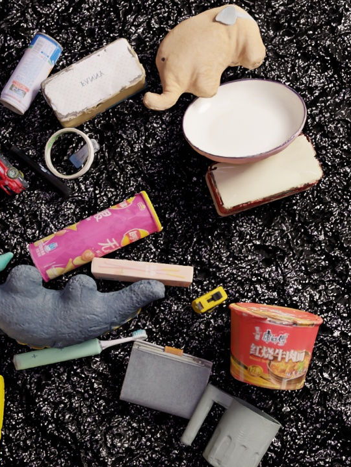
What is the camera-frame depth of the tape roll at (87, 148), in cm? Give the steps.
Opposite edges: (69, 127), (69, 179)
Real size across the line of sight ~ 8.8 cm
Size in the image = 179 - 127 = 52 px
Focal length ~ 600 px
Depth = focal length * real size / size in the image = 600 * 8.8 / 52 = 101.5 cm
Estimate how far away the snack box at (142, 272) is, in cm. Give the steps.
Opposite edges: (90, 267), (193, 277)
Real size across the line of sight ~ 16.5 cm
Size in the image = sqrt((193 - 90)**2 + (277 - 267)**2) = 103 px
Depth = focal length * real size / size in the image = 600 * 16.5 / 103 = 96.1 cm
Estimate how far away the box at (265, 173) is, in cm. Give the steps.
Opposite edges: (210, 193), (316, 157)
Real size across the line of sight ~ 18.0 cm
Size in the image = sqrt((316 - 210)**2 + (193 - 157)**2) = 112 px
Depth = focal length * real size / size in the image = 600 * 18.0 / 112 = 96.4 cm
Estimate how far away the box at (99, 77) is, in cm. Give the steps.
Opposite edges: (50, 107), (138, 59)
Real size across the line of sight ~ 17.1 cm
Size in the image = sqrt((138 - 50)**2 + (107 - 59)**2) = 100 px
Depth = focal length * real size / size in the image = 600 * 17.1 / 100 = 102.6 cm
